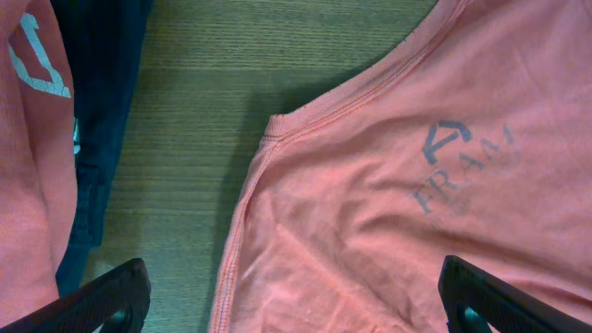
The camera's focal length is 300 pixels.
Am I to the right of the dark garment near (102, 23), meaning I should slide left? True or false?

True.

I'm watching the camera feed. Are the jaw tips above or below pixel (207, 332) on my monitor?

Above.

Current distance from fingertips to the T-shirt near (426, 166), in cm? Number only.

17.3

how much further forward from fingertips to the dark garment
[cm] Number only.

12.0

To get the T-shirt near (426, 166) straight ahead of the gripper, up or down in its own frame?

down

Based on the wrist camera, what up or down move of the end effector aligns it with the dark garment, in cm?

up by 7.1

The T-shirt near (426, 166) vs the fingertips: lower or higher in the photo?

Higher.

